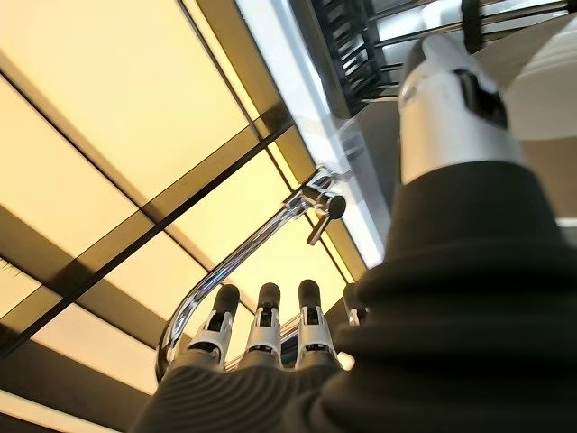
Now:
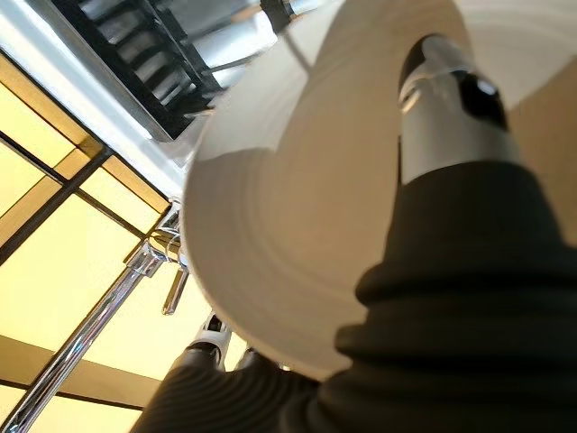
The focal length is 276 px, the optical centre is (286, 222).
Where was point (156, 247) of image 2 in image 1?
[307, 197]
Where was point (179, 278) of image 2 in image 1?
[323, 220]
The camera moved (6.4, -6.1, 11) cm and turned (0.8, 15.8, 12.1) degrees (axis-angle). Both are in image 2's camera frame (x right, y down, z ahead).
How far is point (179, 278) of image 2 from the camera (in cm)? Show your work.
In image 1: (323, 220)
Lens distortion: small
With the camera's turn undone = (323, 220) rotated by (-0.8, -15.8, -12.1) degrees = (246, 224)
Parallax in x = 246 − 179 = 67 px
Pixels from centre = 246 − 286 = -40 px
Depth = (focal length × move right − pixels from centre × move ahead) ÷ parallax = (276 × 6.4 − (-40) × 11) ÷ 67 = (1766.4 − (-440)) ÷ 67 = 2206.4 ÷ 67 = 32.9 cm
